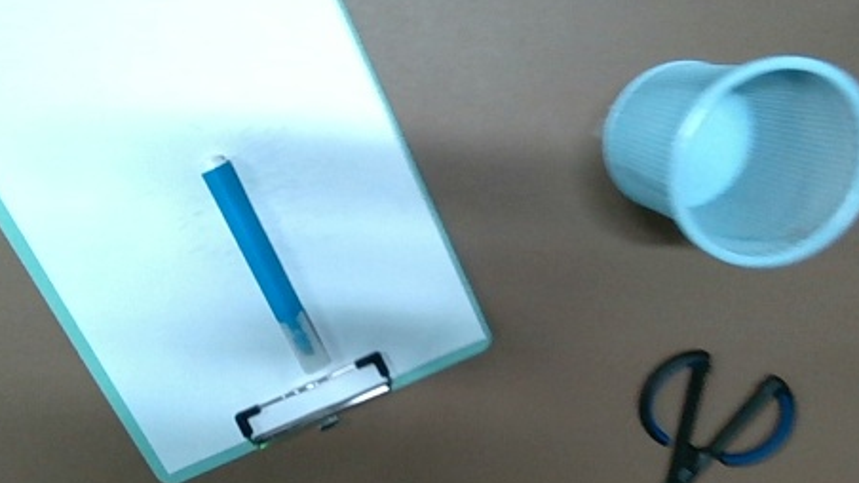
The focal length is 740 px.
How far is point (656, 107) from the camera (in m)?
0.345
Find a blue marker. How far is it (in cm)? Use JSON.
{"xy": [223, 181], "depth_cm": 38.8}
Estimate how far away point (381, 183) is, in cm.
40.5
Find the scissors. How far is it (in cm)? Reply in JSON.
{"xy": [688, 461], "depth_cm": 45.8}
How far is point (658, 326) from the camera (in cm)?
43.5
